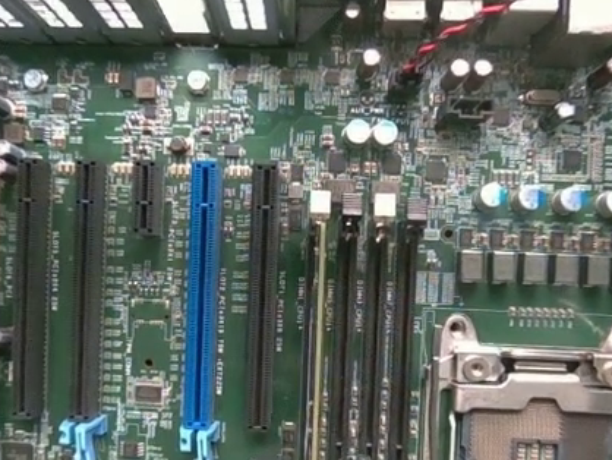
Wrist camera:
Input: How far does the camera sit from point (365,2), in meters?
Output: approximately 0.199 meters
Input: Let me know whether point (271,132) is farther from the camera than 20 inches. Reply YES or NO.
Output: NO
